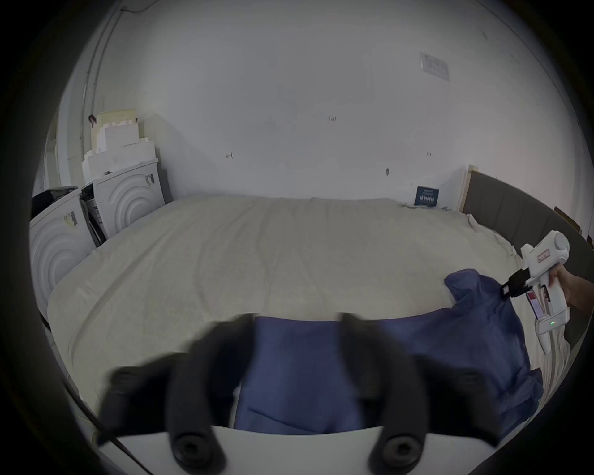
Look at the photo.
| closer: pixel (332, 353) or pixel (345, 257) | pixel (332, 353) |
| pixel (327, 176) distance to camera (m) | 0.98 |
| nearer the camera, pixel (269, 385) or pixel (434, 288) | pixel (269, 385) |
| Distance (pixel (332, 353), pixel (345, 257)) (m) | 0.28 |
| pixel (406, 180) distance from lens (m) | 0.90 |
